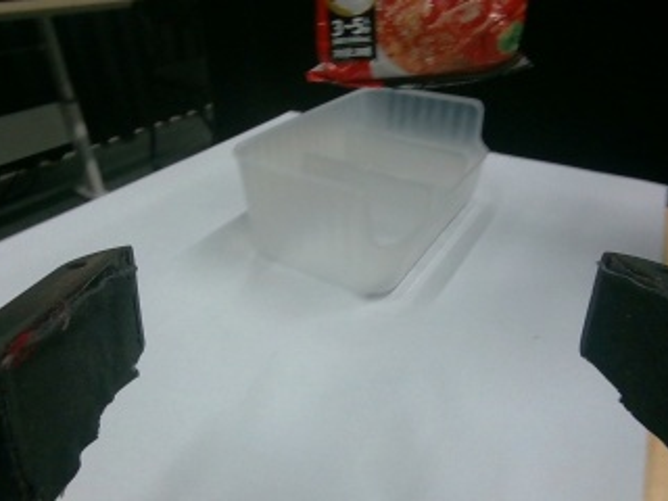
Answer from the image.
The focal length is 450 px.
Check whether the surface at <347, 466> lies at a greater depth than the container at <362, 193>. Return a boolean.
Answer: False
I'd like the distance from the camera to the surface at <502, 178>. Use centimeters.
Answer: 51.6cm.
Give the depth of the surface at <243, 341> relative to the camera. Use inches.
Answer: 12.0in.
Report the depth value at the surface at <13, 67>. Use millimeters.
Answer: 1678mm.
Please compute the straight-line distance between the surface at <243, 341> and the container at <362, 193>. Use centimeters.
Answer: 12.7cm.
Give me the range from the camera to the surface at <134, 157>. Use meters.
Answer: 2.253m.
